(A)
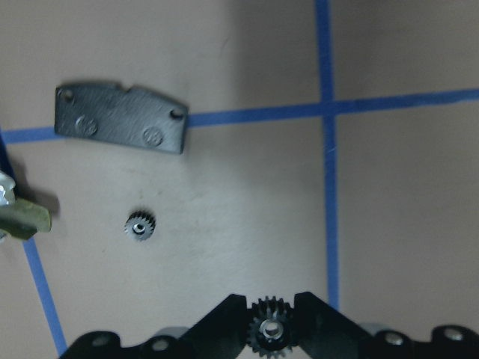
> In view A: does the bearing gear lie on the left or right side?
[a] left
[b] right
a
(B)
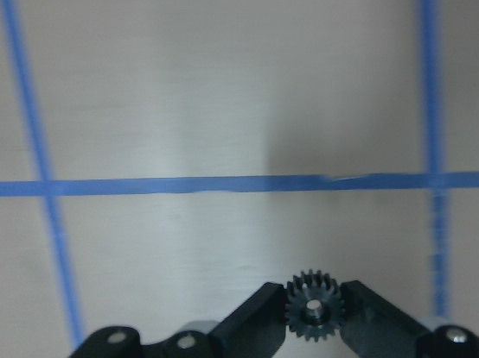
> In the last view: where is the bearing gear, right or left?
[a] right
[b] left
a
